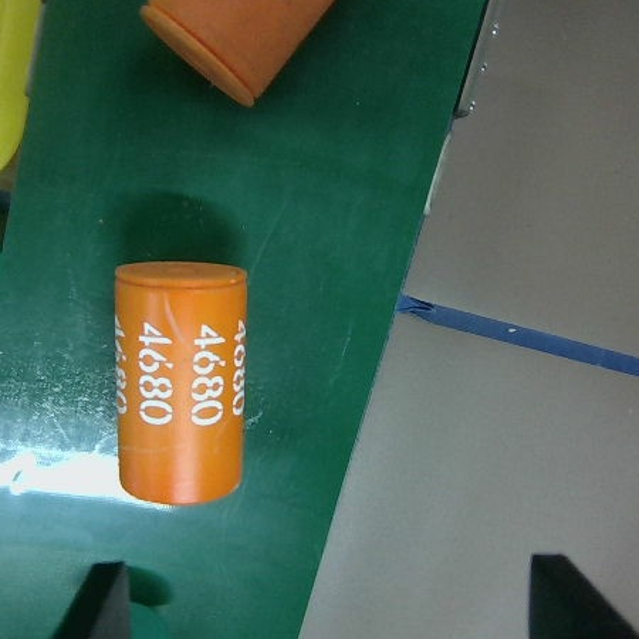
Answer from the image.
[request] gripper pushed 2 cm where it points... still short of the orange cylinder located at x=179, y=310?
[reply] Yep.
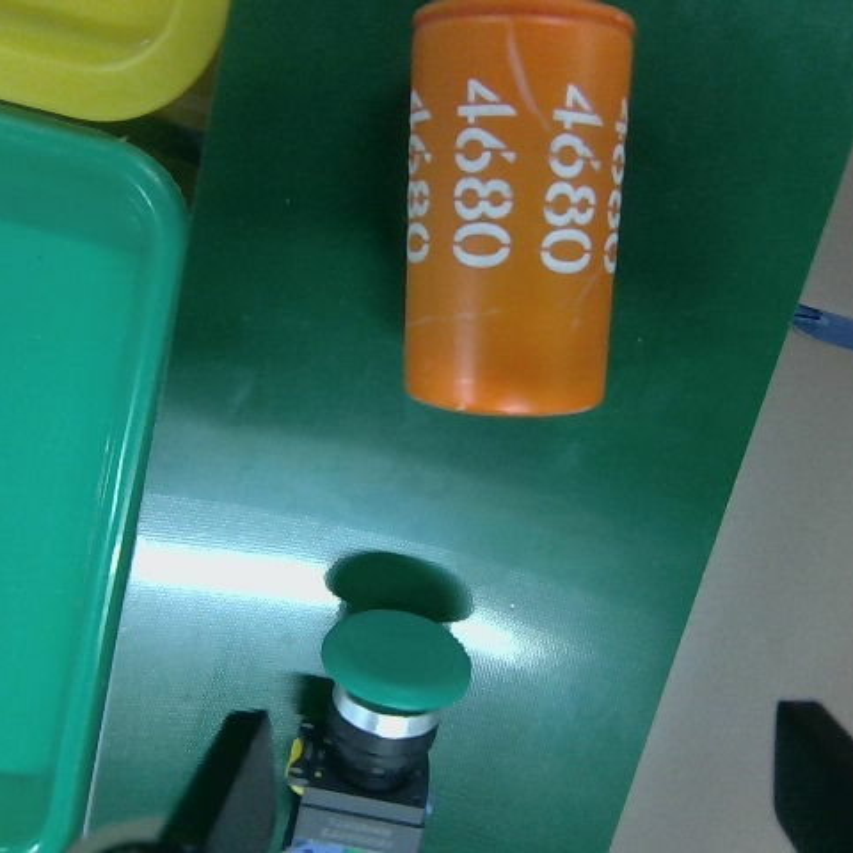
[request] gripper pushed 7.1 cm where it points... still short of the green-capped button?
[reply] Nope.
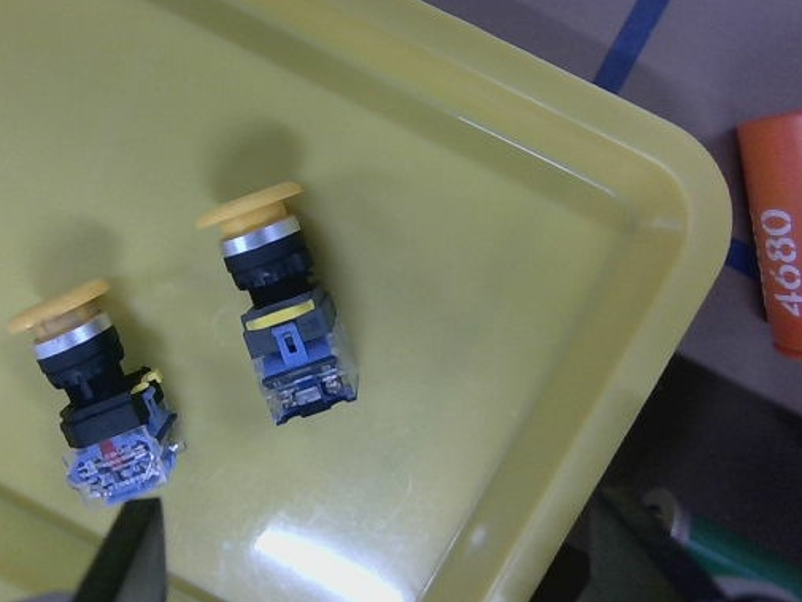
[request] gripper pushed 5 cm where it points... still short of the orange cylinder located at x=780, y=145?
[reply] Yep.
